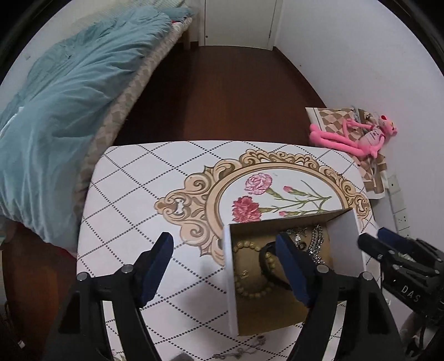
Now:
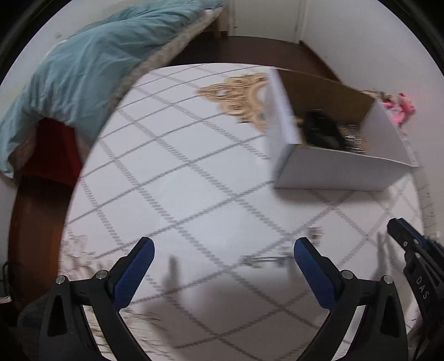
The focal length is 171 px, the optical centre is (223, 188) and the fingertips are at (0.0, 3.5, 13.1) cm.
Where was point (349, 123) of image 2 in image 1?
[315, 225]
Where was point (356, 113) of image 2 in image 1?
[324, 220]
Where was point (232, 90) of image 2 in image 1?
[191, 203]
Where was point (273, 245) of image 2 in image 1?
[233, 347]
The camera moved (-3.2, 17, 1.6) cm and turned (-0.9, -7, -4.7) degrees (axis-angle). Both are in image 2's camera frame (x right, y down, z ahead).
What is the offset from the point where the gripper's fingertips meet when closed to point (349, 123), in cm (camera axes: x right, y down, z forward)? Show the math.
In image 1: (315, 225)
Lens distortion: too large to triangulate
Depth by eye ≈ 20.2 cm
Right of the camera ≈ 20.1 cm
Down from the camera ≈ -10.4 cm
Offset = (right, down, depth) - fingertips = (20.1, -10.4, 20.2) - (0.0, 3.5, 13.1) = (20.1, -13.9, 7.1) cm
If I closed now, would that point be between the fingertips? no
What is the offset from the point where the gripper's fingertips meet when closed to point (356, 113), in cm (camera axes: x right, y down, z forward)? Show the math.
In image 1: (324, 220)
Lens distortion: too large to triangulate
Depth by eye ≈ 18.2 cm
Right of the camera ≈ 20.3 cm
Down from the camera ≈ -11.4 cm
Offset = (right, down, depth) - fingertips = (20.3, -11.4, 18.2) - (0.0, 3.5, 13.1) = (20.3, -14.9, 5.1) cm
If I closed now, would that point be between the fingertips? no
